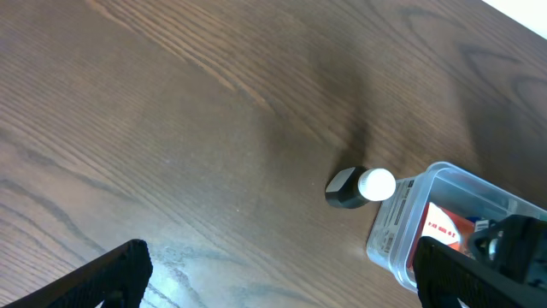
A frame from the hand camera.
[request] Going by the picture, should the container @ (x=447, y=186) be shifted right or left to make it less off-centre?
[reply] left
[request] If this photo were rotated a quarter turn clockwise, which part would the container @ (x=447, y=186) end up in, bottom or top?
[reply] bottom
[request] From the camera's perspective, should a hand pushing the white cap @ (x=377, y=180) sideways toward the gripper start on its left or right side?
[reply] right
